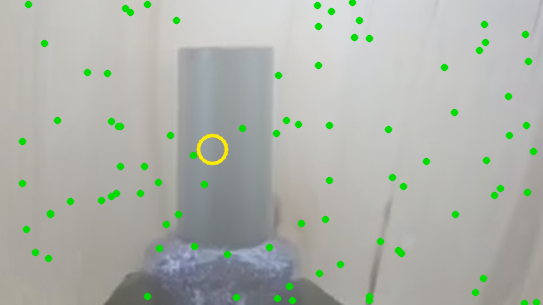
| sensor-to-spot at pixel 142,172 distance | 4.1 in |
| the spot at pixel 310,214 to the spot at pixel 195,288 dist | 1.3 in |
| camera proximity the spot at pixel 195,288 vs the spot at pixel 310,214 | The spot at pixel 195,288 |
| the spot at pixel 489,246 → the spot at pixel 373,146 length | 1.3 in |
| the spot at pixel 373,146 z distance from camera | 4.5 in |
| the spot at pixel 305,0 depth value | 4.2 in |
